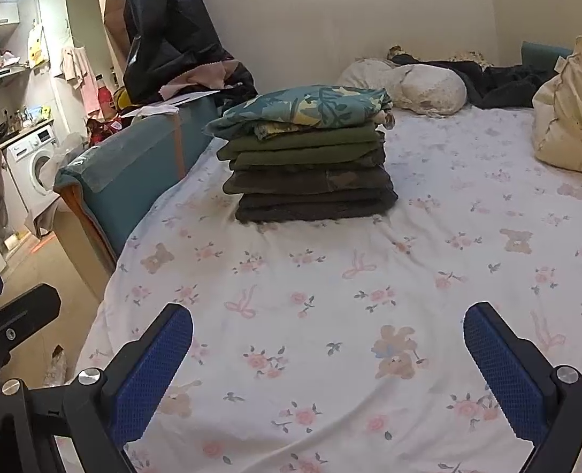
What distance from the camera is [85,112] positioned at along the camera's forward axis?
2.440m

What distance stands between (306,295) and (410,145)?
1.769ft

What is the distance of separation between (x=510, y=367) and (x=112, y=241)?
0.633m

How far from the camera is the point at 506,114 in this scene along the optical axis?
2.769ft

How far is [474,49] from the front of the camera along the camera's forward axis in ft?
4.299

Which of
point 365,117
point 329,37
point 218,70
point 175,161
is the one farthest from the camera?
point 329,37

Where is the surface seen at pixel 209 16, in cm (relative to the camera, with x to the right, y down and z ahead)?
(-42.9, -104.5, 131.0)

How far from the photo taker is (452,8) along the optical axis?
121.2 cm

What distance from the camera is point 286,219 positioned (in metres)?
0.585

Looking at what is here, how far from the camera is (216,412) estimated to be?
0.302 metres

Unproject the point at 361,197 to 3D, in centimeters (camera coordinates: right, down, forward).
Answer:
(11.8, -6.6, 54.3)

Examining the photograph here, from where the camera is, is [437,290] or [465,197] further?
[465,197]

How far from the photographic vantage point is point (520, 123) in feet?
2.498

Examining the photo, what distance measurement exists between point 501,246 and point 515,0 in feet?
4.813

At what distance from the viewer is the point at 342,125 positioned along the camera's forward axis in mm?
500

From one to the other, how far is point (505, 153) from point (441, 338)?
54.3cm

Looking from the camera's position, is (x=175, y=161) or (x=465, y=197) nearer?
(x=465, y=197)

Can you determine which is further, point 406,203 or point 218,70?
point 218,70

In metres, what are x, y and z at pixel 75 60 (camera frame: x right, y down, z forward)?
(-1.942, -1.460, 2.121)

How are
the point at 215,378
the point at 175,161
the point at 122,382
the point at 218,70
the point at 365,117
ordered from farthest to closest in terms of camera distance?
1. the point at 218,70
2. the point at 175,161
3. the point at 365,117
4. the point at 215,378
5. the point at 122,382

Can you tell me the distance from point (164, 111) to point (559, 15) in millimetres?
1525

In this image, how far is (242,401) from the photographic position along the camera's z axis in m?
0.312

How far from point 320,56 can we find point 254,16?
380 mm
